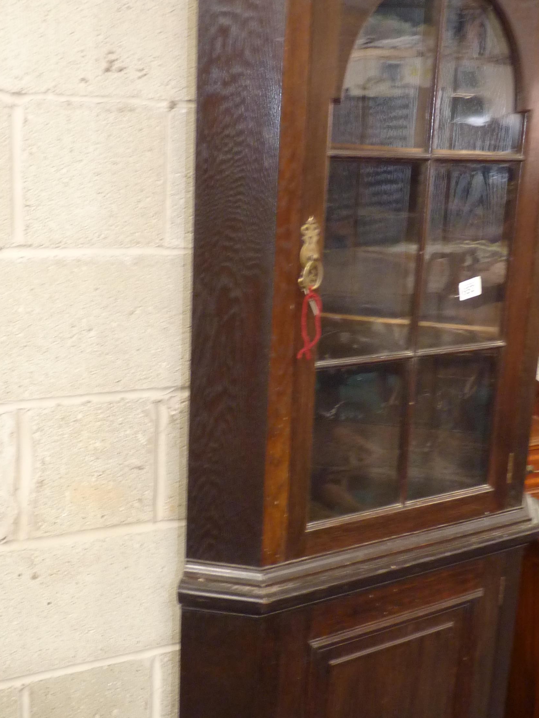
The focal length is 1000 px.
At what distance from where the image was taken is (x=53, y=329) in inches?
58.4

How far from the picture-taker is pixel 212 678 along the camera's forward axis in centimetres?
152

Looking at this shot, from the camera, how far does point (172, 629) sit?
1701 mm

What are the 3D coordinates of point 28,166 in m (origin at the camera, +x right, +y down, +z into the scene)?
(-0.34, -0.27, 1.42)

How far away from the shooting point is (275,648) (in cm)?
150

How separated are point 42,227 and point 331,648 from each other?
79 cm

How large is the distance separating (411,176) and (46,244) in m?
0.55

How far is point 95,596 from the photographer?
5.30 ft

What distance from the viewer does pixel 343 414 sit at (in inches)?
59.4

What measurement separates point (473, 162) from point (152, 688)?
103cm

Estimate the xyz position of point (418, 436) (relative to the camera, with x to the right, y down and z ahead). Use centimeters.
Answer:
(24, 12, 159)

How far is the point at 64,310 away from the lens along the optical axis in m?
1.49

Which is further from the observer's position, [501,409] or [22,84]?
[501,409]

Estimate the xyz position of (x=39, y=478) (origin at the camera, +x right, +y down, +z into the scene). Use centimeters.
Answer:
(-36, 18, 153)

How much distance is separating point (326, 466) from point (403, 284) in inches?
11.8

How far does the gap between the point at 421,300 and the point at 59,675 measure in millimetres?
843

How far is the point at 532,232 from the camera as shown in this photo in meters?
1.62

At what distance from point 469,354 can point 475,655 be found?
0.55m

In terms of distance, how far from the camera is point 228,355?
141cm
